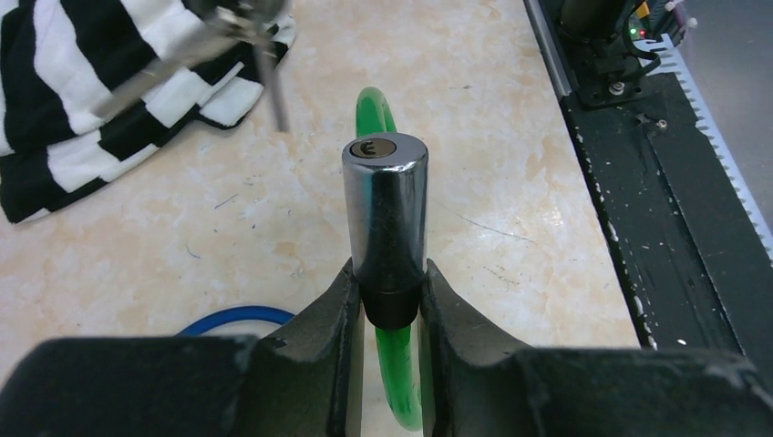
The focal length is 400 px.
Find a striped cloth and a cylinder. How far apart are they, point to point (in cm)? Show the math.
Striped cloth: at (78, 45), depth ≈ 37.1 cm
Cylinder: at (385, 157), depth ≈ 9.3 cm
Gap in the image plane ≈ 33.4 cm
Depth gap = 37.1 - 9.3 = 27.8 cm
Total distance = sqrt(gap in the image plane^2 + depth gap^2) = sqrt(33.4^2 + 27.8^2) = 43.5 cm
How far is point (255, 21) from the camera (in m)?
0.075
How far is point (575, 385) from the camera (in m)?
0.031
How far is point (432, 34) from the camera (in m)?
0.427
